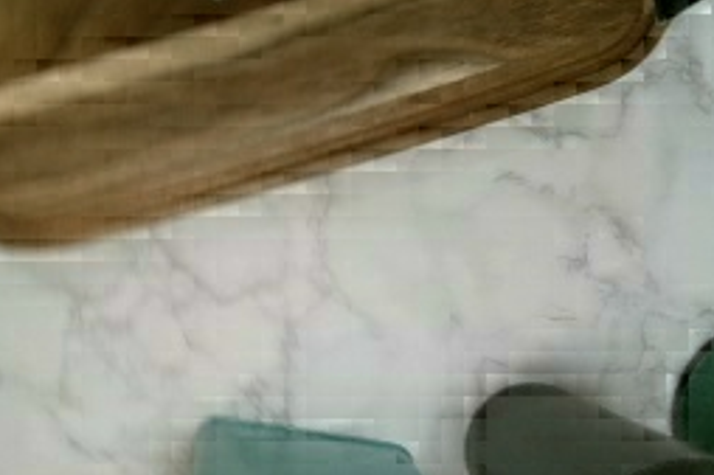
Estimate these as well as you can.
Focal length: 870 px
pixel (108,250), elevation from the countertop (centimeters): 0.0
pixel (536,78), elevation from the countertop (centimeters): 1.5
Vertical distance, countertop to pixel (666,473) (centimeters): 14.8
